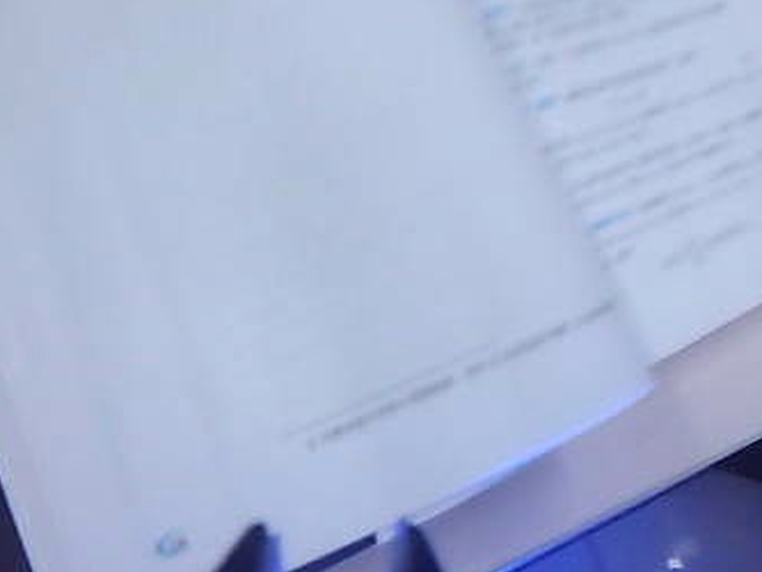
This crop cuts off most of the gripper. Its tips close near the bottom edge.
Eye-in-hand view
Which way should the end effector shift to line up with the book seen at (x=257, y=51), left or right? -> left
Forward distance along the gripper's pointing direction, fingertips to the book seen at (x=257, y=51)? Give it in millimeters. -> 156 mm
